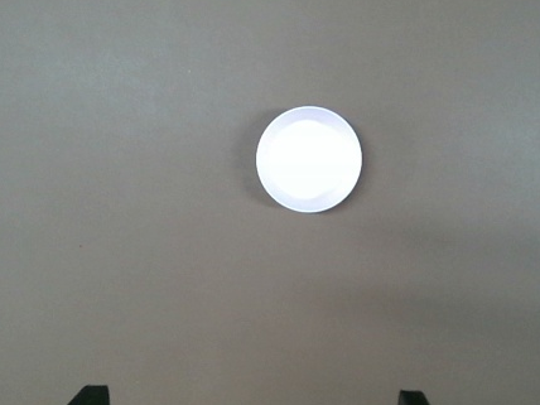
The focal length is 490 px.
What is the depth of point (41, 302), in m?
0.633
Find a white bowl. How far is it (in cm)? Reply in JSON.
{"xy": [308, 159], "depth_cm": 58.3}
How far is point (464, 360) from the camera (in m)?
0.638
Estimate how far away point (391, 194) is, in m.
0.607
